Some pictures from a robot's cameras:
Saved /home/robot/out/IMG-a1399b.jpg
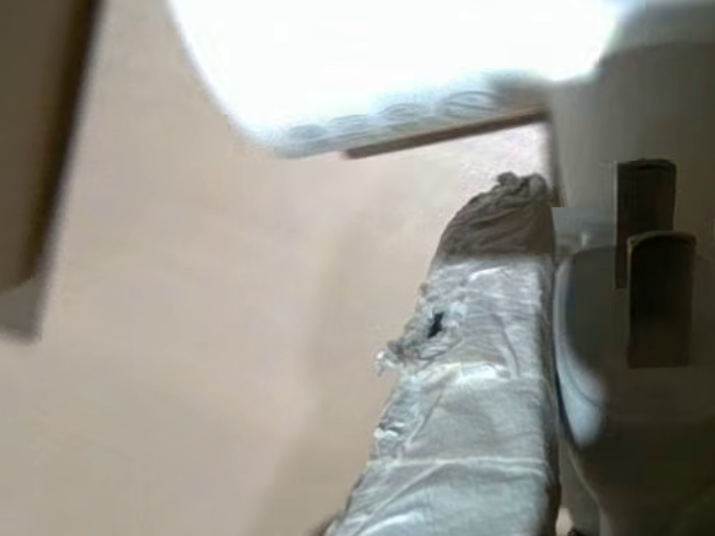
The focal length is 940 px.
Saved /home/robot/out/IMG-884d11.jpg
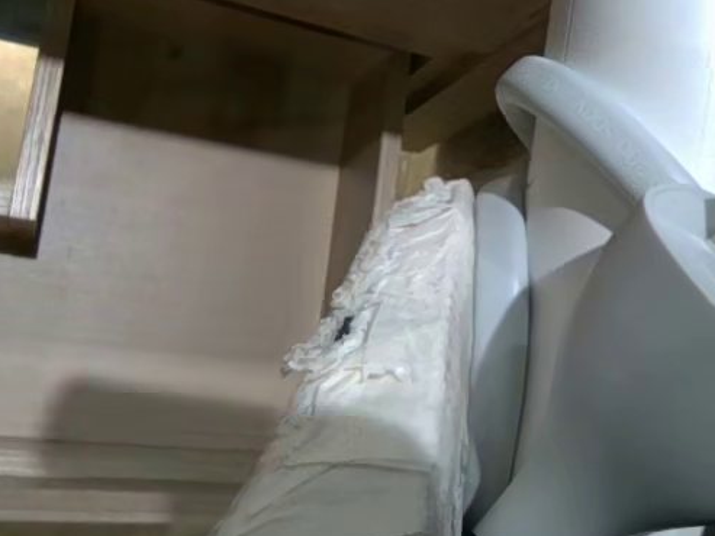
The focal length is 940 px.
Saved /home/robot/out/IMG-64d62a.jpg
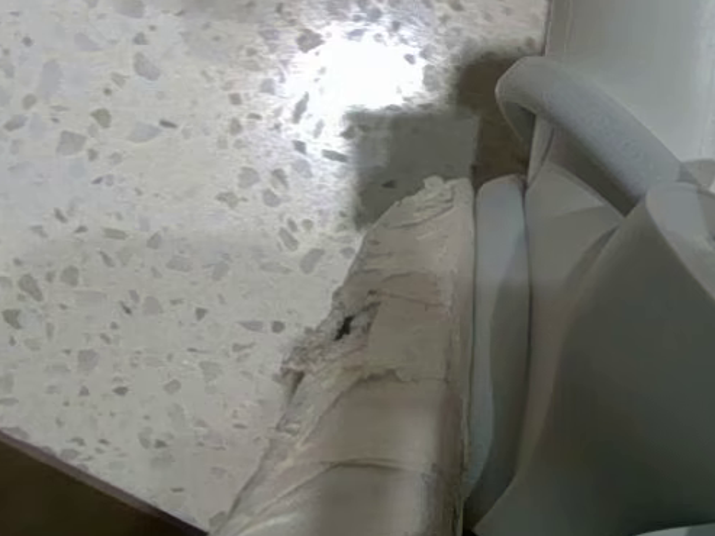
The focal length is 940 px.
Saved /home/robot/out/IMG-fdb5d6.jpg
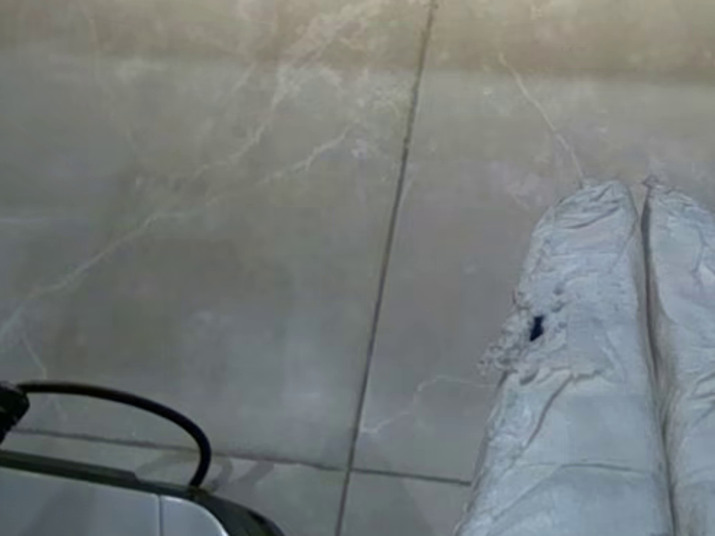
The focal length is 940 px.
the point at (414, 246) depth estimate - 71 cm
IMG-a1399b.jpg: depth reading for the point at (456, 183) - 25 cm
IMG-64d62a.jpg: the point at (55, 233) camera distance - 19 cm
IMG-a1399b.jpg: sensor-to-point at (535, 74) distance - 18 cm
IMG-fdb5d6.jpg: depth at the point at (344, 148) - 74 cm
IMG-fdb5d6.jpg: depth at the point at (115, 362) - 74 cm
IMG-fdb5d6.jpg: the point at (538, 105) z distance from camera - 72 cm
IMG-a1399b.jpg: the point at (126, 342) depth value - 28 cm
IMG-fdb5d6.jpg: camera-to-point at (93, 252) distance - 76 cm
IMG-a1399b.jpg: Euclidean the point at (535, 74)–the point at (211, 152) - 12 cm
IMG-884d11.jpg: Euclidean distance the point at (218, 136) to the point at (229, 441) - 26 cm
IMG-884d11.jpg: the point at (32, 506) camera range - 62 cm
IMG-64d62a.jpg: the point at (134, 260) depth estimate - 19 cm
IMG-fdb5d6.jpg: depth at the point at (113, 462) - 73 cm
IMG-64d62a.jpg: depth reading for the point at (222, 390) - 19 cm
